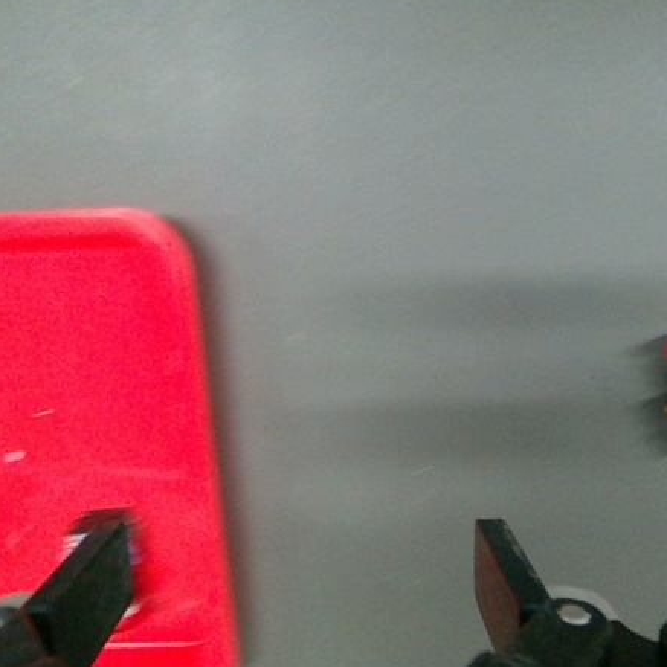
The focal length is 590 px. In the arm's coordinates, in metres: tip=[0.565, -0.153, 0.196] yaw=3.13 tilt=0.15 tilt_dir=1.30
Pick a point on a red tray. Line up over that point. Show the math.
Red tray: pixel (26, 364)
Where the gripper would land: (338, 359)
Gap right in the picture ≈ -0.195 m
Gap up in the picture ≈ 0.000 m
Picture right, in the arm's axes = (cos(yaw), sin(yaw)) = (cos(3.13), sin(3.13)) = (-1.000, 0.012)
Picture up, in the arm's axes = (-sin(yaw), cos(yaw)) = (-0.012, -1.000)
Move = gap right × picture right + gap up × picture up = -0.195 × (-1.000, 0.012) + 0.000 × (-0.012, -1.000) = (0.195, -0.002) m
Target = tip + move = (0.565, -0.153) + (0.195, -0.002) = (0.760, -0.155) m
Distance to move = √(0.195² + (-0.002)²) = 0.195 m
Lined up before moving (within 0.02 m)? 0.195 ≥ 0.02, so no
